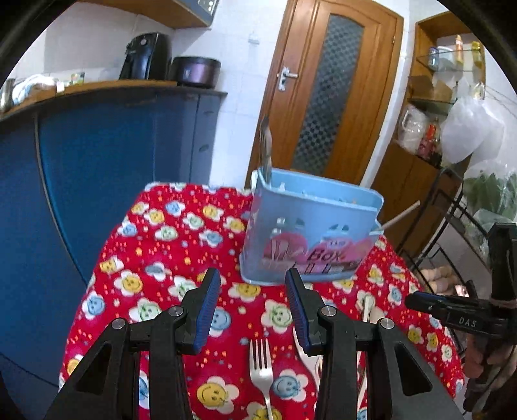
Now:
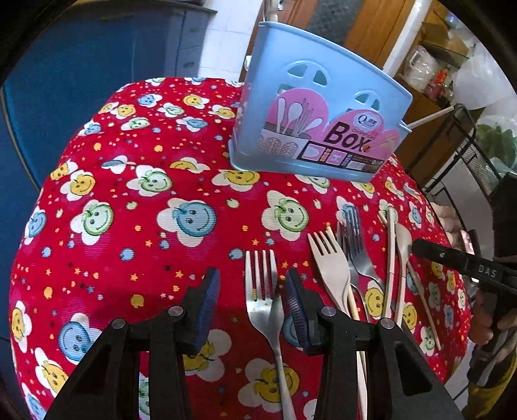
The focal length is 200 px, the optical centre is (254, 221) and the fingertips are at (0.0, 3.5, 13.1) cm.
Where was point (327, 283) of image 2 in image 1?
[304, 360]
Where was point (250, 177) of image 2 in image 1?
[254, 291]
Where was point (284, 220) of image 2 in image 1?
[276, 320]
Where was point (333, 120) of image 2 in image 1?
[311, 248]
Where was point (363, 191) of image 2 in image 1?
[342, 288]
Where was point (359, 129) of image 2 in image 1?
[332, 249]
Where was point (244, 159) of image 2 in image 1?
[250, 274]
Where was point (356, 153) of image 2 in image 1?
[335, 262]
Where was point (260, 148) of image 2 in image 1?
[261, 269]
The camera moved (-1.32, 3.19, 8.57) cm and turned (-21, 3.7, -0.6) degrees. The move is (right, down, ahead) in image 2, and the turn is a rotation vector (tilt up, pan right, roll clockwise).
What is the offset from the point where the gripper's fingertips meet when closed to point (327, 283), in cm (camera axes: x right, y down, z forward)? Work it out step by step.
Match in image 1: (304, 360)
Lens distortion: too large to triangulate
Depth by eye ≈ 13.1 cm
Right of the camera ≈ 5.2 cm
Down from the camera ≈ 4.4 cm
From the fingertips = (right, down, depth) - fingertips = (5.2, 4.4, 13.1) - (0.0, 3.5, 13.1) = (5.2, 0.9, 0.0) cm
Between the fingers? no
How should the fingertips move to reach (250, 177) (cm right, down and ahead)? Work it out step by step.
Match in image 1: (254, 291)
Lens distortion: too large to triangulate
Depth by eye ≈ 16.5 cm
Right of the camera = (x - centre x) · depth / focal length = (250 - 254) · 16.5 / 200 = -0.3 cm
Down from the camera = (y - centre y) · depth / focal length = (177 - 221) · 16.5 / 200 = -3.6 cm
From the fingertips = (right, down, depth) - fingertips = (-0.3, -3.6, 16.5) - (0.0, 3.5, 13.1) = (-0.3, -7.1, 3.4) cm
Between the fingers? no
